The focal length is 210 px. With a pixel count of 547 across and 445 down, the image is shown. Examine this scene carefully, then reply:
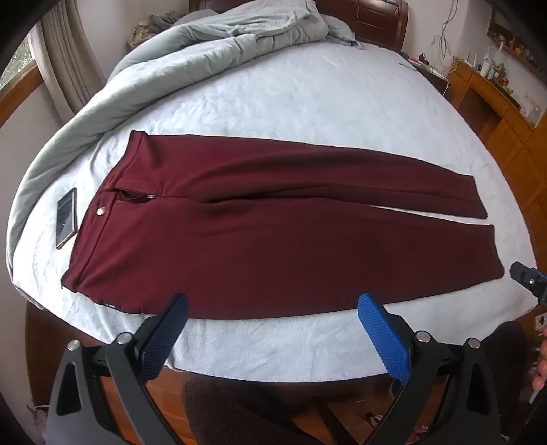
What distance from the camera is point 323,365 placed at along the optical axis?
23.9cm

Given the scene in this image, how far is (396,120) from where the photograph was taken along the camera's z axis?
525 mm

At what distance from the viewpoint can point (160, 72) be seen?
0.484m

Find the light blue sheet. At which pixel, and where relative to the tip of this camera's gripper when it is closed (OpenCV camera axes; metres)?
(308, 103), offset (0.110, -0.429, 0.421)

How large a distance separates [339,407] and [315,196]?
67.9 cm

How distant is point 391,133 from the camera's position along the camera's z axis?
48.5 cm

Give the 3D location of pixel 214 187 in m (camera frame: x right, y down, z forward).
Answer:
(-0.097, -0.075, 0.341)

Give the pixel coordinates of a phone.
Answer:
(67, 217)

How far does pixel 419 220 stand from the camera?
0.338 m

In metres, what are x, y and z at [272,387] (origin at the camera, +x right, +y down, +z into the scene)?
(0.000, 0.226, 0.249)

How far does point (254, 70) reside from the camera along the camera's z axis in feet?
2.254

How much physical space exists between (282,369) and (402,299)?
21.1cm

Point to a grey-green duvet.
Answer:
(171, 58)

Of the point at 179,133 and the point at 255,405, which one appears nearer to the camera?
the point at 255,405

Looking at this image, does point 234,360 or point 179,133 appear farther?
point 179,133

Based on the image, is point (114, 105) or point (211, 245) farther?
point (114, 105)

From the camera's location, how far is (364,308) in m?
0.105

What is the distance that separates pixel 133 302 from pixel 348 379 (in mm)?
332

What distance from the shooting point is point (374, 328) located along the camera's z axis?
9.1cm

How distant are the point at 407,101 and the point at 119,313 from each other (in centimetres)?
109.7
